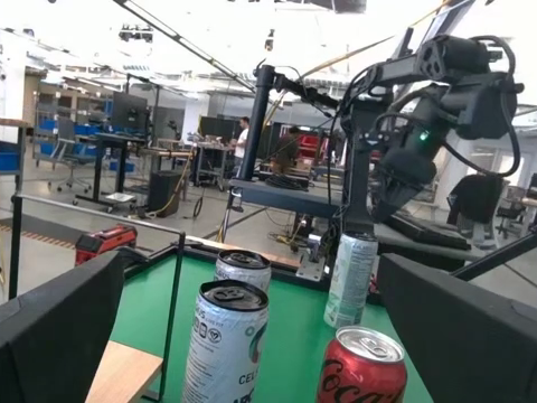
(1) In the photo, compared with the red can at 364,373, is the black-topped can at 232,302 down or up?
Solution: Up.
(2) To reach the red can at 364,373, which way would the black-topped can at 232,302 need to slide across the image, right or left?
Solution: Right.
